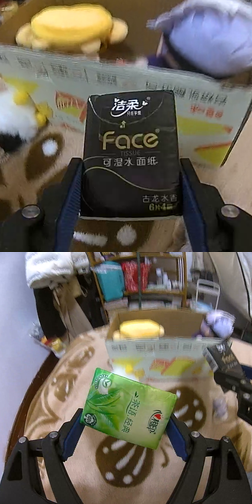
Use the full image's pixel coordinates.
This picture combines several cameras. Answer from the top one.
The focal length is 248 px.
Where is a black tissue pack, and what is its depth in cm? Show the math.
Pixel: (130, 152)
Edges: (83, 155), (178, 155)
Span in pixels = 178 − 83 = 95 px
Real span ≈ 4.3 cm
Distance from the camera = focal length × real span / span in pixels = 248 × 4.3 / 95 = 11.2 cm
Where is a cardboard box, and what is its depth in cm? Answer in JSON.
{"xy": [132, 80], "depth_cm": 16.9}
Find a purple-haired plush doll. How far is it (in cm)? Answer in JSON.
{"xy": [212, 36], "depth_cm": 12.2}
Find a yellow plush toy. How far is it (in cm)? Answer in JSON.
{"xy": [72, 28], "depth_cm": 22.7}
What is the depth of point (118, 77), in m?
0.171
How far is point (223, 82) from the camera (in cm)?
14.8
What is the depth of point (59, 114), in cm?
24.7
